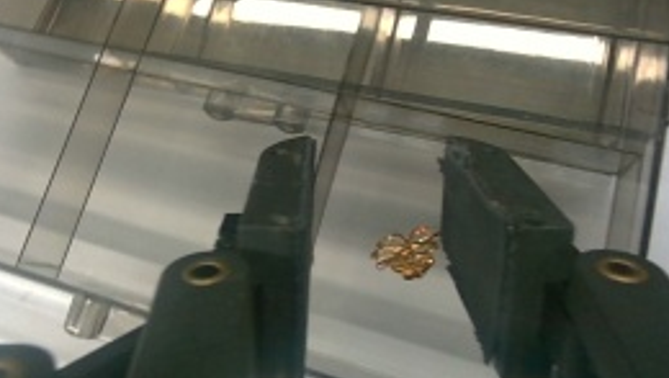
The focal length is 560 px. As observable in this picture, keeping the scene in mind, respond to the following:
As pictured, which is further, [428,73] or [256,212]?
[428,73]

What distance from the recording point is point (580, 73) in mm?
184

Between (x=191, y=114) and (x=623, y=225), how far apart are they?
0.490 feet

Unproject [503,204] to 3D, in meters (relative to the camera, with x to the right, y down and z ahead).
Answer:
(0.024, 0.002, 0.081)

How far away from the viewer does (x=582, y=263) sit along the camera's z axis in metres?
0.07

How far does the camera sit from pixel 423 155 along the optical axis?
0.615 ft

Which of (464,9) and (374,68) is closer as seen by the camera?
(464,9)

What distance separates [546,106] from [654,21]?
75mm

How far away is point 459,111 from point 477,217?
0.350ft

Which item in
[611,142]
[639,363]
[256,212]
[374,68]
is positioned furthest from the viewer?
[374,68]

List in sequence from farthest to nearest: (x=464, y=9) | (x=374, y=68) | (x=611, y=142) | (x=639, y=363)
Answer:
1. (x=374, y=68)
2. (x=611, y=142)
3. (x=464, y=9)
4. (x=639, y=363)

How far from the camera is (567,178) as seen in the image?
17.6 centimetres

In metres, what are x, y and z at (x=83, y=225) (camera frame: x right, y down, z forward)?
(-0.090, 0.013, 0.200)

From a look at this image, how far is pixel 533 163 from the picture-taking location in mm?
179

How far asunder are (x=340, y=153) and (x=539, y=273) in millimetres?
122

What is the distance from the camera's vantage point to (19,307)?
0.639ft

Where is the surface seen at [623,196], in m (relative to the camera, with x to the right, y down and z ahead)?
(0.088, 0.002, 0.171)

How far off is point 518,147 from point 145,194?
12.9 cm

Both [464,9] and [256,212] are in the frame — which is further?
[464,9]

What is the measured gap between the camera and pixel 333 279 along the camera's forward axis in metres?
0.18

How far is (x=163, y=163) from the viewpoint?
202 millimetres

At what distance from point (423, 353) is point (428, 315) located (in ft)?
0.04

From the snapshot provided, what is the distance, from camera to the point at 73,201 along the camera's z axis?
20.3cm
